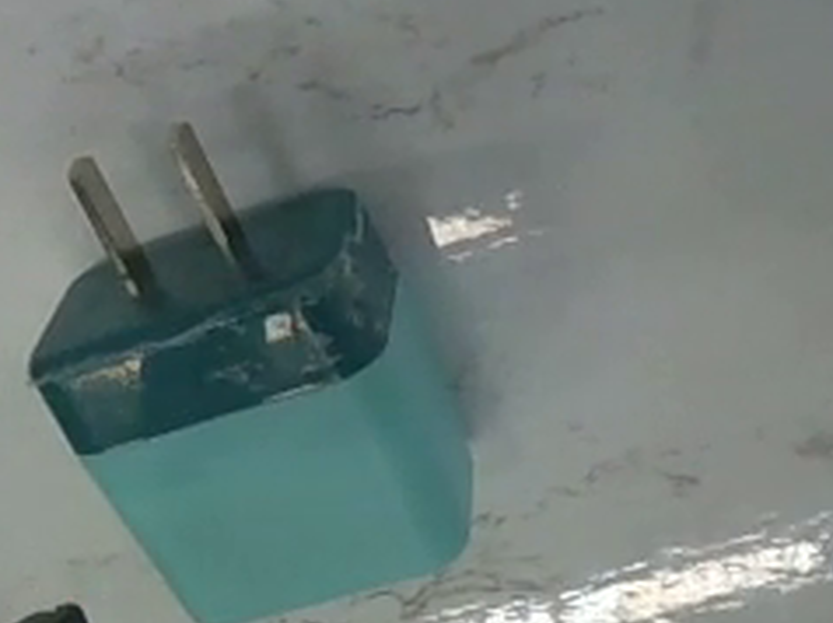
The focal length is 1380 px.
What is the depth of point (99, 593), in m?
0.210
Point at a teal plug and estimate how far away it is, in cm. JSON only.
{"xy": [236, 372], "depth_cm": 15.4}
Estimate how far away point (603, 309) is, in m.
0.180
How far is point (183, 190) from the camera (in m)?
0.173
